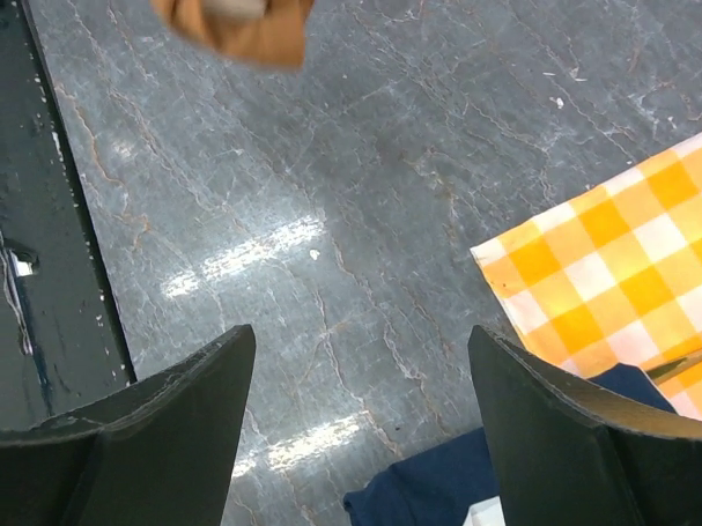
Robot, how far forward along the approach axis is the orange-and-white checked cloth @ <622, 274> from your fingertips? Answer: Approx. 10.7 centimetres.
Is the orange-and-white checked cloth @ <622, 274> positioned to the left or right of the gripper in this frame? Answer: Right.
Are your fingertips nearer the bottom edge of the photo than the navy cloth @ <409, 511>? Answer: No.
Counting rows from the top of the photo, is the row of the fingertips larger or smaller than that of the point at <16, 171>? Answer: Larger.
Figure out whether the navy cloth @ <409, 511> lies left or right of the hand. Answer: Right.
